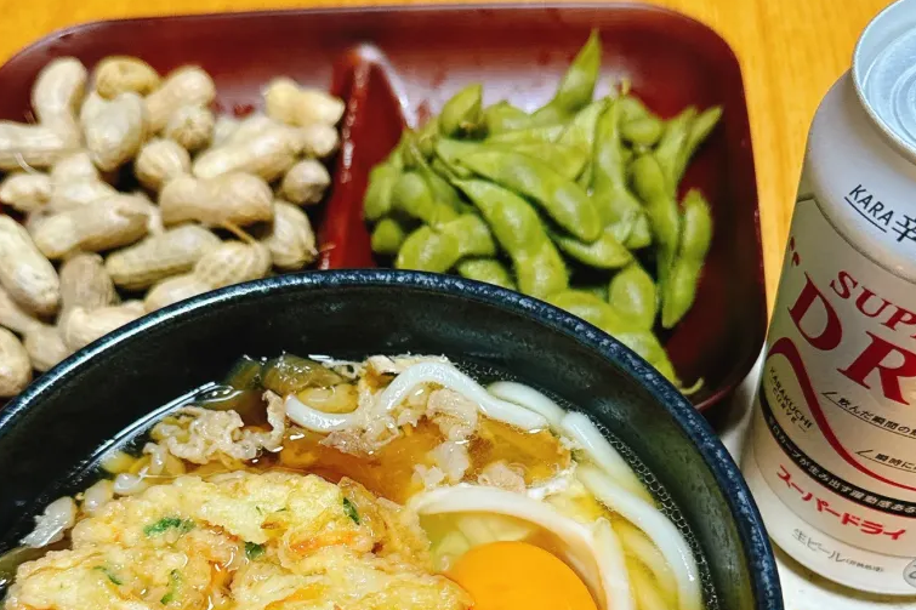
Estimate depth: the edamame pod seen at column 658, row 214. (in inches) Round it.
15 inches
